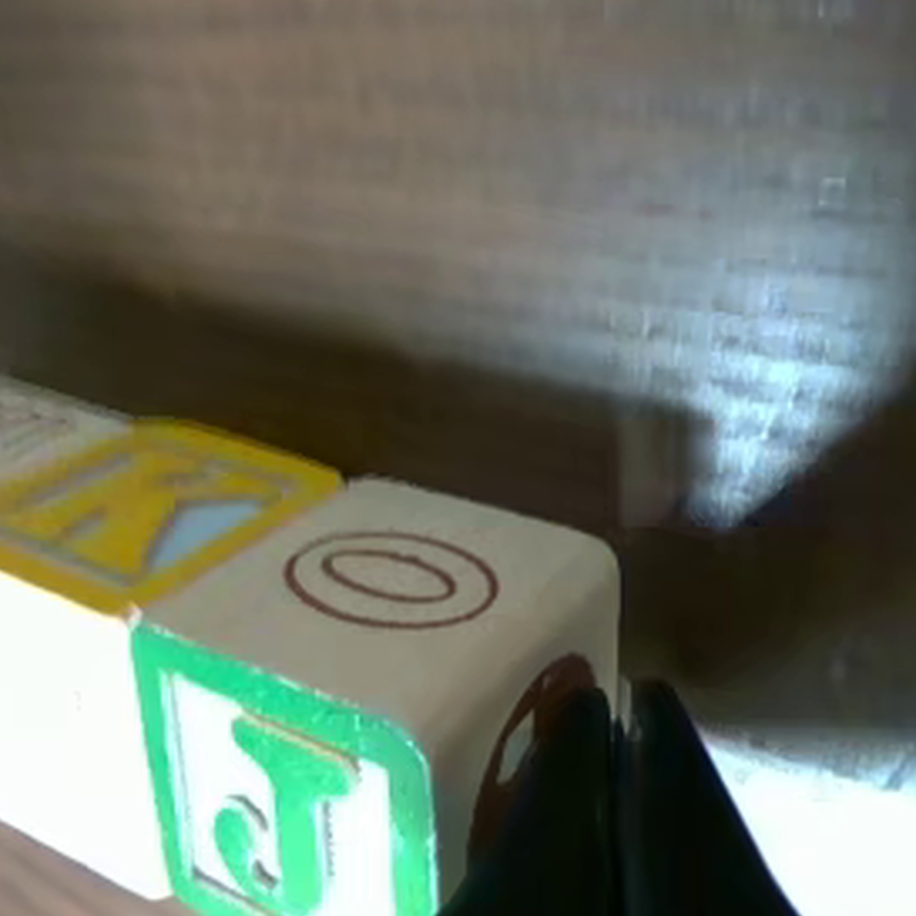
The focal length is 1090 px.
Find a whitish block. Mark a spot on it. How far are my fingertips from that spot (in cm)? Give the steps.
Where the fingertips would meet: pixel (592, 774), depth ~ 9.5 cm
Whitish block: pixel (360, 669), depth ~ 8.0 cm
Ahead = object depth - fingertip depth = 8.0 - 9.5 = -1.5 cm
Right of the fingertips ~ -1.7 cm
Down from the fingertips ~ -1.3 cm
Straight-line distance = sqrt(ahead**2 + right**2 + down**2) = sqrt((-1.5)**2 + (-1.7)**2 + (-1.3)**2) = 2.6 cm
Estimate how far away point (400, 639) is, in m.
0.084
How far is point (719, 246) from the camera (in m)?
0.083
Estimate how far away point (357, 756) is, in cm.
7.7
